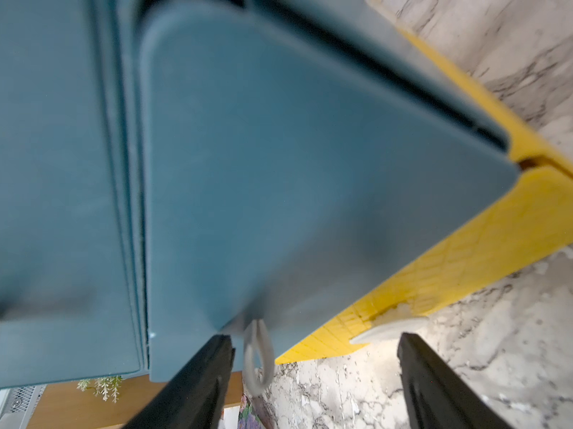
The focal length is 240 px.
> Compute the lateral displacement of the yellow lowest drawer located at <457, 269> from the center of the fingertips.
2.3 inches to the right or so.
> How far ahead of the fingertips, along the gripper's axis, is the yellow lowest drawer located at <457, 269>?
The yellow lowest drawer located at <457, 269> is 0.6 inches ahead.
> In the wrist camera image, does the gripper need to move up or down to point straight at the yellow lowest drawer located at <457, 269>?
Up, in the camera frame.
